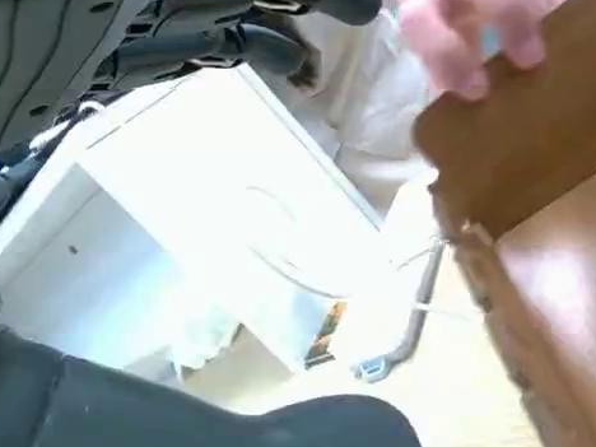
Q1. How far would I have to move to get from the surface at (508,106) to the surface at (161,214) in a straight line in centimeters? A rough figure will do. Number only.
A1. 25

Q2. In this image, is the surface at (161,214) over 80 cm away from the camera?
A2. No.

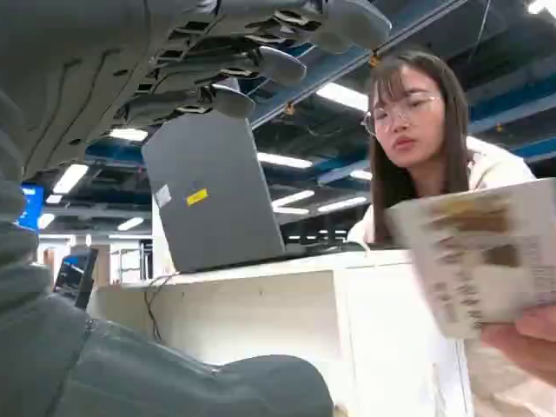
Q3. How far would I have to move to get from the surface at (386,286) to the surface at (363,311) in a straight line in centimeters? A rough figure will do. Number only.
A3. 4

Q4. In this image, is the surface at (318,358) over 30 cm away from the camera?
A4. Yes.

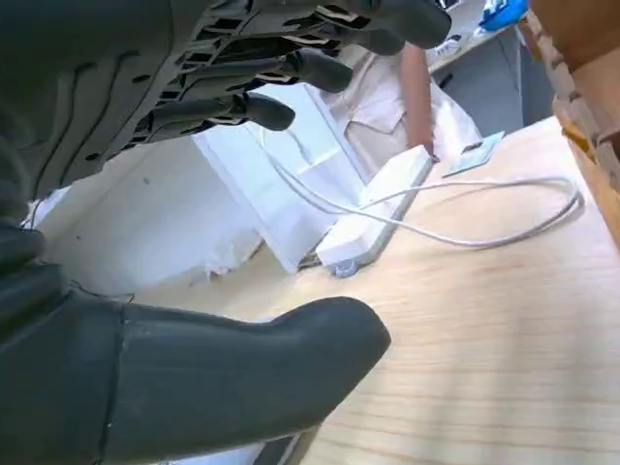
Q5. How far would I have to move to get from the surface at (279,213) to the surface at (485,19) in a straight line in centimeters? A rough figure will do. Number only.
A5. 204

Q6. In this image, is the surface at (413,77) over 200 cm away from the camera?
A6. No.

